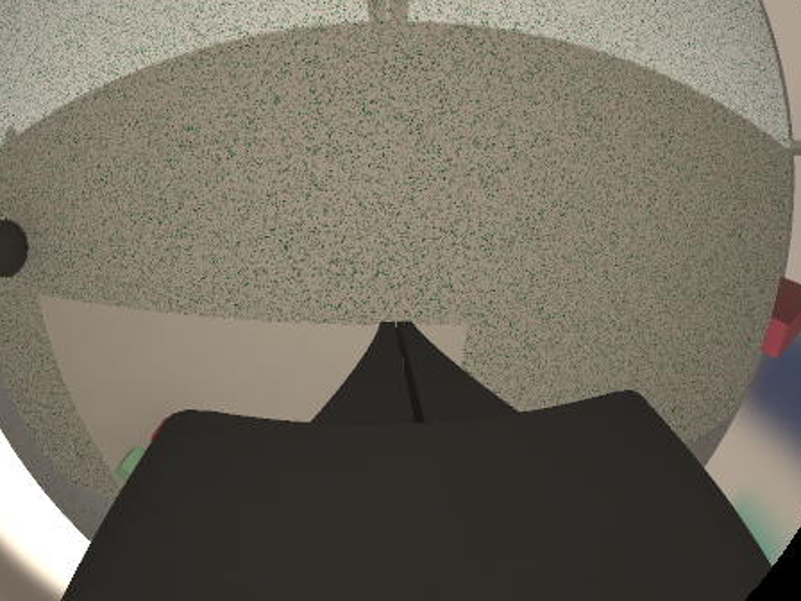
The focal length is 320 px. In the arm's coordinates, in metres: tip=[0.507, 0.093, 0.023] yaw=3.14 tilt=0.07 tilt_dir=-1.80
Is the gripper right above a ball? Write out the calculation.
Ball: at (11, 249)
Going straight down, the gripper lands at: (386, 287)
Error right in the image ≈ -0.291 m
Error up in the image ≈ 0.033 m
Image right, in the arm's axes = (cos(yaw), sin(yaw)) = (cos(3.14), sin(3.14)) = (-1.000, 0.002)
Image up, in the arm's axes = (-sin(yaw), cos(yaw)) = (-0.002, -1.000)
Move = error right · image right + error up · image up = -0.291 · (-1.000, 0.002) + 0.033 · (-0.002, -1.000) = (0.291, -0.034) m
Target = tip + move = (0.507, 0.093) + (0.291, -0.034) = (0.798, 0.059) m
Distance to move = √(0.291² + (-0.034)²) = 0.293 m
Lined up (within 0.02 m)? 0.293 ≥ 0.02, so no
